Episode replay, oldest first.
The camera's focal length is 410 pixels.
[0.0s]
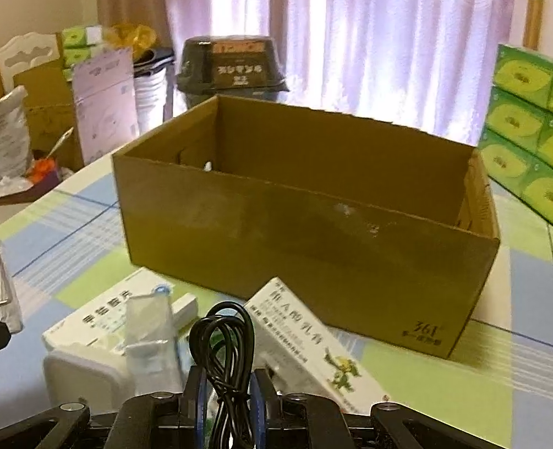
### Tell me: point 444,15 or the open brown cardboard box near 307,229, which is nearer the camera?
the open brown cardboard box near 307,229

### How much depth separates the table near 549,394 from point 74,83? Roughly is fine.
95 cm

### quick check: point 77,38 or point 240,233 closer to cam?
point 240,233

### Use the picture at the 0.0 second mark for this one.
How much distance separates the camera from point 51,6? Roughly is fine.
171 cm

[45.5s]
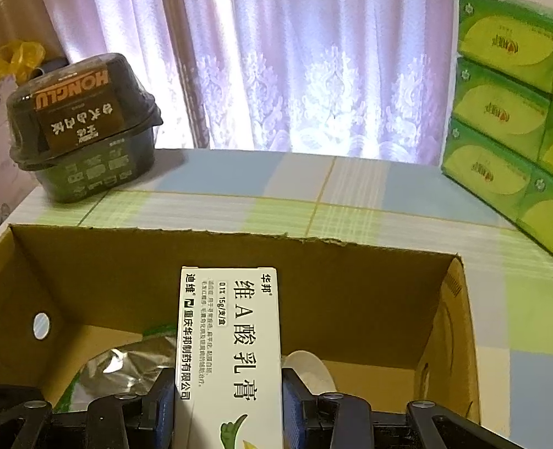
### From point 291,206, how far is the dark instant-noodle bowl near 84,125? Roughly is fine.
31 cm

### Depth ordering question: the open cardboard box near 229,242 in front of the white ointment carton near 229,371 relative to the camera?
nope

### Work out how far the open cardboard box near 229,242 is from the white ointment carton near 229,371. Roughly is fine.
17 cm

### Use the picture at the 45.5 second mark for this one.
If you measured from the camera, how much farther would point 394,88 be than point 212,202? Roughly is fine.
84 cm

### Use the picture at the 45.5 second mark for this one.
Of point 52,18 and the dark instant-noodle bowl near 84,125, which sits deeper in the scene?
point 52,18

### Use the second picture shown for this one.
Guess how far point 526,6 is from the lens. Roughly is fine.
35 cm

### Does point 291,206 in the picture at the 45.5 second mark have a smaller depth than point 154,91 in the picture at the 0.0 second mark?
yep

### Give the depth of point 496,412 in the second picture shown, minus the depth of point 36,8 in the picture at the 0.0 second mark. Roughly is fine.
-133 cm

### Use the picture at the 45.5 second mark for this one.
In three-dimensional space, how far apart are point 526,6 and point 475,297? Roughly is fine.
34 cm

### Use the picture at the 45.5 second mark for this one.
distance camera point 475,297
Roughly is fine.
41 cm

